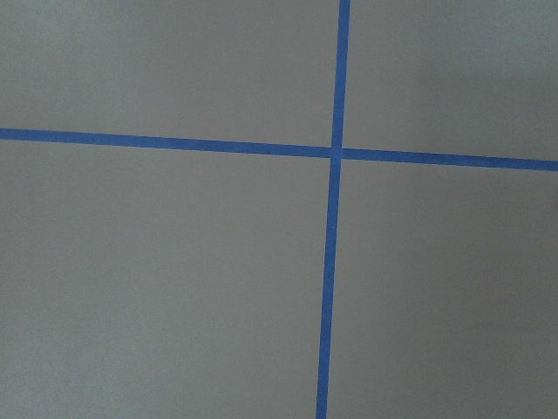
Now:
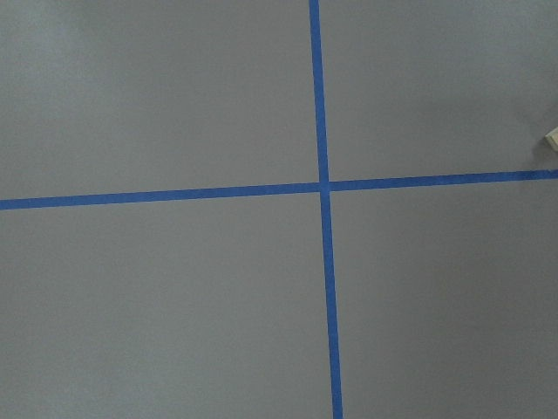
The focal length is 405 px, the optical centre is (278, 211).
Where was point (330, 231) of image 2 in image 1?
[337, 203]
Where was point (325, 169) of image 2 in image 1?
[339, 134]
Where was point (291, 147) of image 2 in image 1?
[304, 104]
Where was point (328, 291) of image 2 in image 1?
[326, 267]
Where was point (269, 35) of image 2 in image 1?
out of view
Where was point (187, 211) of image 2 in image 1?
[182, 163]
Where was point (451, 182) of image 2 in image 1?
[474, 163]
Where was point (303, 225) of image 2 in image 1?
[308, 193]
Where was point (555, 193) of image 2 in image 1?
out of view
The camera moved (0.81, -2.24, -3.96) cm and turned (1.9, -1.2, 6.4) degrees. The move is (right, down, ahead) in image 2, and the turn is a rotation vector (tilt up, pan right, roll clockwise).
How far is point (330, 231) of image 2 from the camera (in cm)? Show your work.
In image 1: (337, 203)
Lens distortion: small
Without the rotation = (337, 203) rotated by (-1.9, 1.2, -6.4) degrees = (345, 209)
Disparity in y = 209 - 231 = -22 px
Pixels from centre = 209 - 211 = -2 px
Depth = (focal length * move down - pixels from centre * move ahead) / disparity = (405 * (-2.24) - (-2) * (-3.96)) / (-22) = (-907.2 - 7.92) / (-22) = -915.12 / (-22) = 41.6 cm
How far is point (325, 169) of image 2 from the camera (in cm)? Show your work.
In image 1: (339, 134)
Lens distortion: small
Without the rotation = (339, 134) rotated by (-1.9, 1.2, -6.4) degrees = (339, 141)
Disparity in y = 141 - 169 = -28 px
Pixels from centre = 141 - 211 = -70 px
Depth = (focal length * move down - pixels from centre * move ahead) / disparity = (405 * (-2.24) - (-70) * (-3.96)) / (-28) = (-907.2 - 277.2) / (-28) = -1184.4 / (-28) = 42.3 cm
